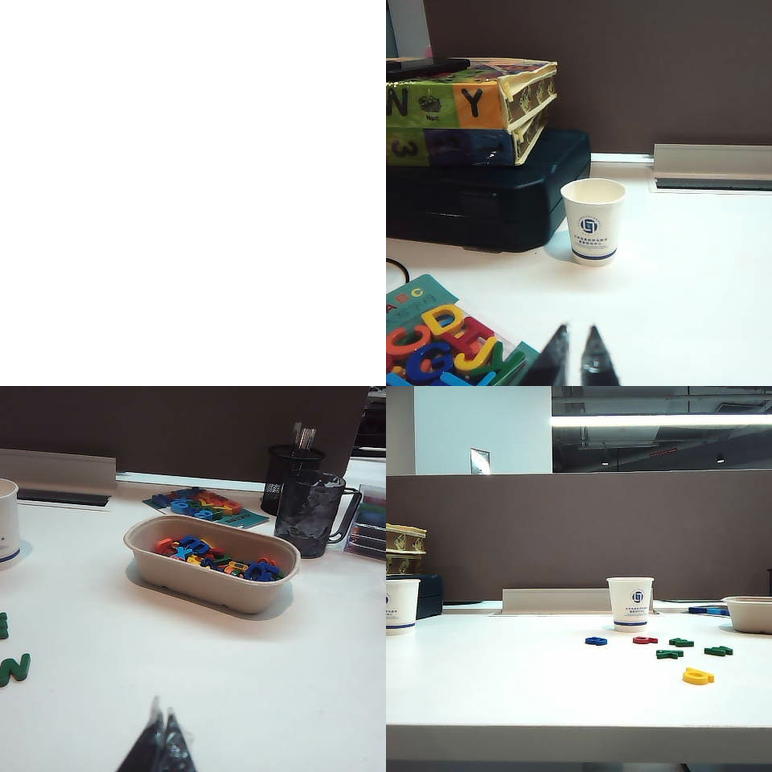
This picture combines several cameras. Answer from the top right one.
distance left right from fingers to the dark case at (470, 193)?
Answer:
left by 15.8 centimetres
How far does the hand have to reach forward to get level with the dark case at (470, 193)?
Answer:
30.1 centimetres
